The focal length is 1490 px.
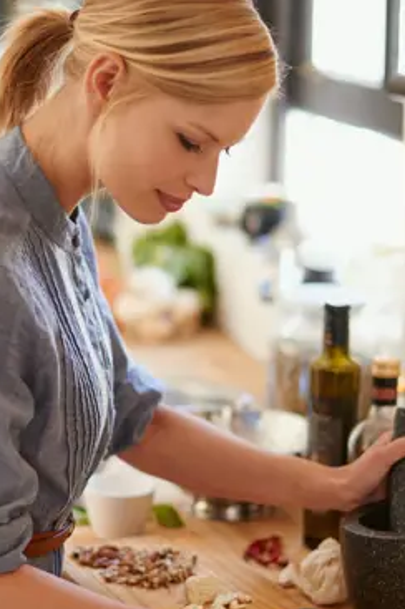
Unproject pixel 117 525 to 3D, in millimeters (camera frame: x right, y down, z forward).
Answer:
(-108, 279, 1878)

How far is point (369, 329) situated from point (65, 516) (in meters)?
0.82

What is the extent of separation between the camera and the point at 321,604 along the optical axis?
164 centimetres

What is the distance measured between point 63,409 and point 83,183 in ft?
0.76

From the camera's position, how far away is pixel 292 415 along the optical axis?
220cm

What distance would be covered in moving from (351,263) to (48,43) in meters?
1.00

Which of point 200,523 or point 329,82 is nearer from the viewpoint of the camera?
point 200,523

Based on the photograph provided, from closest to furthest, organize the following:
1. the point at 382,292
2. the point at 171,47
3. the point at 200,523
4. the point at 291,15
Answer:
the point at 171,47, the point at 200,523, the point at 382,292, the point at 291,15

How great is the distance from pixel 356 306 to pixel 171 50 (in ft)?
2.93

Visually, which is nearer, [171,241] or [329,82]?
[329,82]

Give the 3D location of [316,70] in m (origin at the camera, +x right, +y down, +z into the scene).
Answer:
(0.21, -0.44, 2.85)

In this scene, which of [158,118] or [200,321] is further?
[200,321]

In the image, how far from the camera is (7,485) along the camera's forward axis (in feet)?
4.24

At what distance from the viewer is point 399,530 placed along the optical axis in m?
1.56

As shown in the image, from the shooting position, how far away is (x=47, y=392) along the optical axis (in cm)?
139

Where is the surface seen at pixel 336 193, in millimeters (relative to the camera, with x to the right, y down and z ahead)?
(256, -212, 2878)

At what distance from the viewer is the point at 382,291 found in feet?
7.75

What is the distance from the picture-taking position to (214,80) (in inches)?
54.6

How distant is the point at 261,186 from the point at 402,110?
647 mm

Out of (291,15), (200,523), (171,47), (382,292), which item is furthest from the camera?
(291,15)

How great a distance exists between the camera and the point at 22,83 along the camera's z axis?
1.57m

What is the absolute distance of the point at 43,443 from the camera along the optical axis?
1.41 m

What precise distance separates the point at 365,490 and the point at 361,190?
1113 mm
